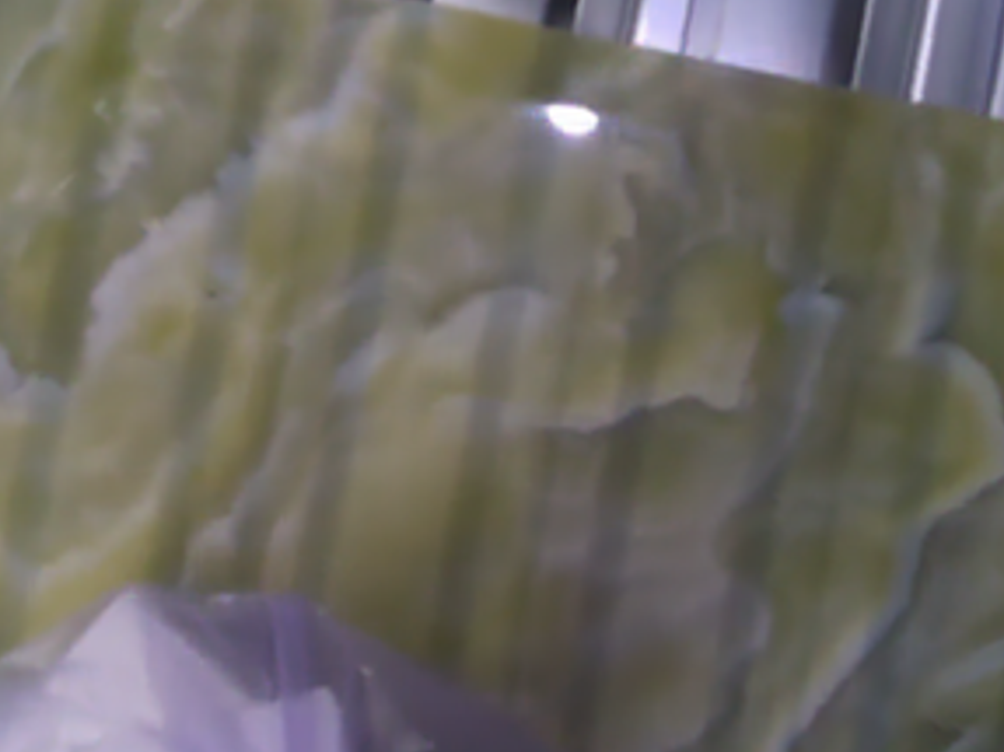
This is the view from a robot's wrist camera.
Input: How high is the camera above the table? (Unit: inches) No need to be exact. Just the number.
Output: 17
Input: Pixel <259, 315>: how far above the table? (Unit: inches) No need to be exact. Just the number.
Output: 0
